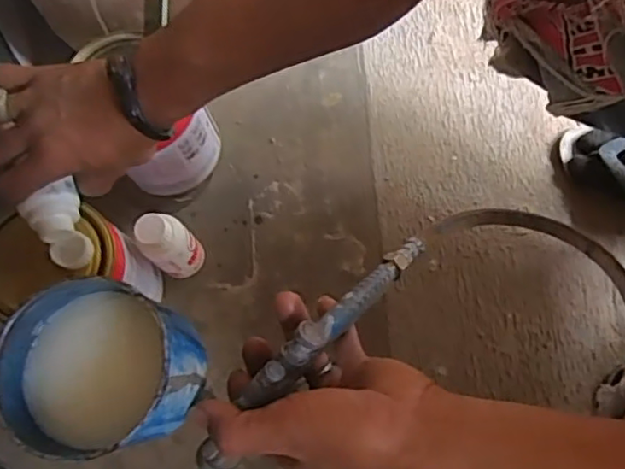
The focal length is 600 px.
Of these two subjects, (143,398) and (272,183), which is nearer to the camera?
(143,398)

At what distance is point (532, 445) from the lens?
0.27 meters

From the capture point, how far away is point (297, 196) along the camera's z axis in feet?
2.06

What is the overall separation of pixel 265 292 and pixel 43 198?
223 mm

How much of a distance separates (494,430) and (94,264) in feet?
1.13

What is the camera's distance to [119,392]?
0.29 metres

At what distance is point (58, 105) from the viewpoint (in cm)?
41.1

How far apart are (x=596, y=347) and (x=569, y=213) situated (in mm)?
156

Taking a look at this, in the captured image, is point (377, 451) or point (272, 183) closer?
point (377, 451)

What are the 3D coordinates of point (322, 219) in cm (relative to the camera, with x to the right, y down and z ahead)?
(1.1, -1.6, 61.6)

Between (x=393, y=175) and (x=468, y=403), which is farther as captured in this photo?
(x=393, y=175)

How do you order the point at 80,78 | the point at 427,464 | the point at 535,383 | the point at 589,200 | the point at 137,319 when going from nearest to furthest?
1. the point at 427,464
2. the point at 137,319
3. the point at 80,78
4. the point at 535,383
5. the point at 589,200

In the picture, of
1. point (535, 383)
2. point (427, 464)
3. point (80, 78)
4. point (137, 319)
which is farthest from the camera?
point (535, 383)

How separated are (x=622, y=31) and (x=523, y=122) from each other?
0.31 meters

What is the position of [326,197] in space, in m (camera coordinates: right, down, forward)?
(0.015, -0.038, 0.623)

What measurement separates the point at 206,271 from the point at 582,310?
40.5cm

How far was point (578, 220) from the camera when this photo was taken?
0.67m

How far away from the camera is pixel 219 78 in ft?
1.30

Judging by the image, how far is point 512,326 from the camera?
1.989 feet

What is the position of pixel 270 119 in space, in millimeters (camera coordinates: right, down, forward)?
(-45, -124, 655)

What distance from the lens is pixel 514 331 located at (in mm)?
606

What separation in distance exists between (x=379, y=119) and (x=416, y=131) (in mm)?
43

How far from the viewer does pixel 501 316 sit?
60.9cm
